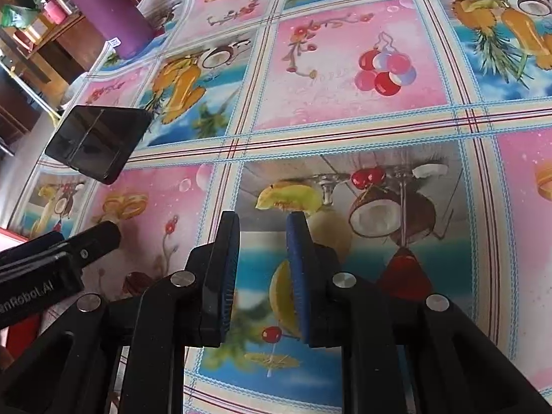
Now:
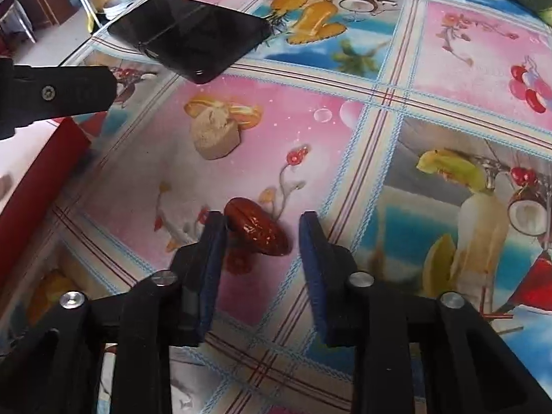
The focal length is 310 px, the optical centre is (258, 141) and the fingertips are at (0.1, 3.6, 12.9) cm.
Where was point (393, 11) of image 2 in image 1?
[246, 51]
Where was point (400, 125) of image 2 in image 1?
[241, 173]
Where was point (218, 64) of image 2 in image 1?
[118, 163]
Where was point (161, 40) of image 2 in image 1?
[79, 154]
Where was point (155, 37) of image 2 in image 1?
[75, 153]
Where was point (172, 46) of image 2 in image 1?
[86, 158]
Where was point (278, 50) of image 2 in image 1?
[156, 134]
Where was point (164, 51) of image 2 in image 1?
[83, 163]
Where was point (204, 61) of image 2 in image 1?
[108, 163]
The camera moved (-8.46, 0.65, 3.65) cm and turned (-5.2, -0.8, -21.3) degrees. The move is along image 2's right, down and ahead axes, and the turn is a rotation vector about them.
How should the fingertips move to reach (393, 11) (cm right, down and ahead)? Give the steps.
In image 1: (246, 51)
Lens distortion: too large to triangulate
Estimated depth ≈ 22.0 cm
Right of the camera ≈ 11.0 cm
Down from the camera ≈ -10.6 cm
Offset = (right, down, depth) - fingertips = (11.0, -10.6, 22.0) - (0.1, 3.6, 12.9) = (10.9, -14.2, 9.1) cm
Between the fingers? no
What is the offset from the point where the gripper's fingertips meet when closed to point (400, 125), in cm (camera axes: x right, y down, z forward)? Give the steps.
In image 1: (241, 173)
Lens distortion: large, but it mostly cancels out here
Corrected for the turn = (241, 173) rotated by (5.2, 0.8, 21.3) degrees = (240, 138)
Disparity in x = 240 - 400 = -160 px
Pixels from centre = 240 - 258 = -18 px
Depth = (focal length × move right - pixels from centre × move ahead) / disparity = (310 × (-8.46) - (-18) × 3.65) / (-160) = (-2622.6 - (-65.7)) / (-160) = -2556.9 / (-160) = 16.0 cm
Right of the camera ≈ 7.9 cm
Down from the camera ≈ -0.8 cm
Offset = (right, down, depth) - fingertips = (7.9, -0.8, 16.0) - (0.1, 3.6, 12.9) = (7.8, -4.4, 3.1) cm
Between the fingers? no
